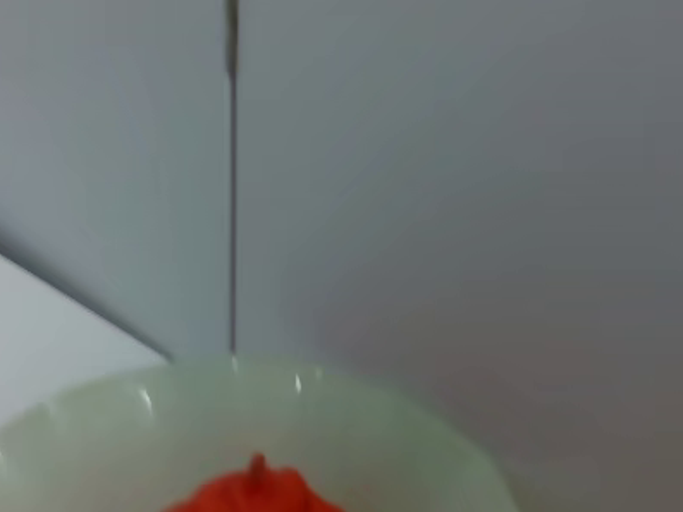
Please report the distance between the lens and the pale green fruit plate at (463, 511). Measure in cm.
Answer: 38 centimetres
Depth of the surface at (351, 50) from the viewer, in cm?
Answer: 36 centimetres
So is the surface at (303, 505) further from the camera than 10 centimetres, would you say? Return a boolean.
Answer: true
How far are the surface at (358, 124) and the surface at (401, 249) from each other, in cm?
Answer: 5 centimetres
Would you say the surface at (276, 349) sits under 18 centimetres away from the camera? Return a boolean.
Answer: false
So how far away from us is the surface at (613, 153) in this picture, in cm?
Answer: 31 centimetres
